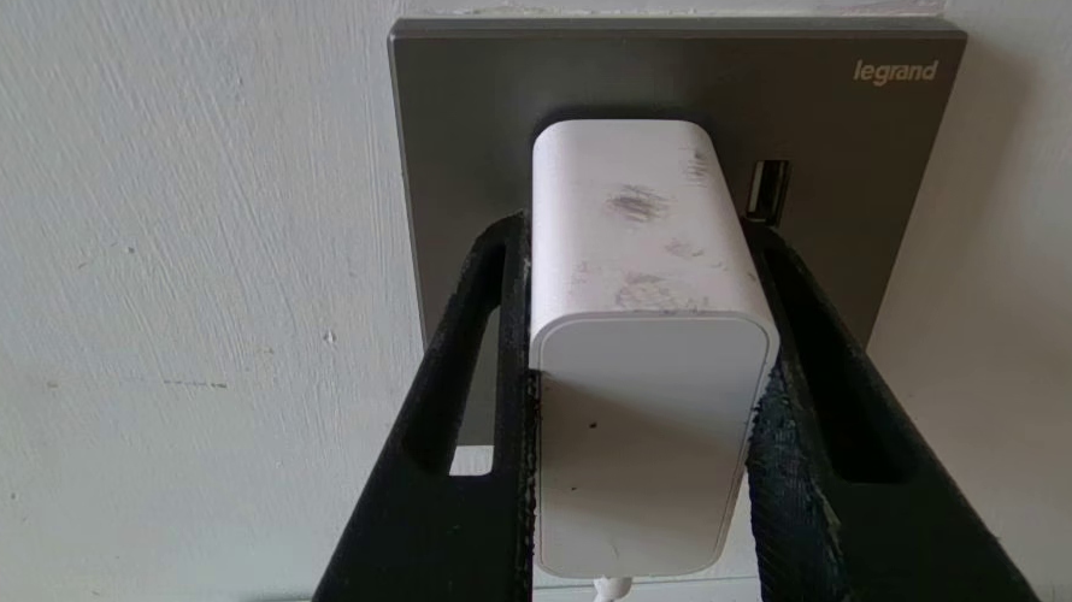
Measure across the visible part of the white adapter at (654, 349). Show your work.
Actual span ≈ 3.0 cm
Edges: (530, 349), (777, 349)
Span in pixels = 777 − 530 = 247 px
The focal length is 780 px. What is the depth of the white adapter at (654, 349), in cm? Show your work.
Distance from the camera = focal length × actual span ÷ span in pixels = 780 × 3.0 ÷ 247 = 9.5 cm
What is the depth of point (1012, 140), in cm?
13.8
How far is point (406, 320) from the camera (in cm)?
15.6
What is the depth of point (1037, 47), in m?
0.128
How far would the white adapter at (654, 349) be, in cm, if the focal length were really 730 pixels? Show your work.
Distance from the camera = focal length × actual span ÷ span in pixels = 730 × 3.0 ÷ 247 = 8.9 cm
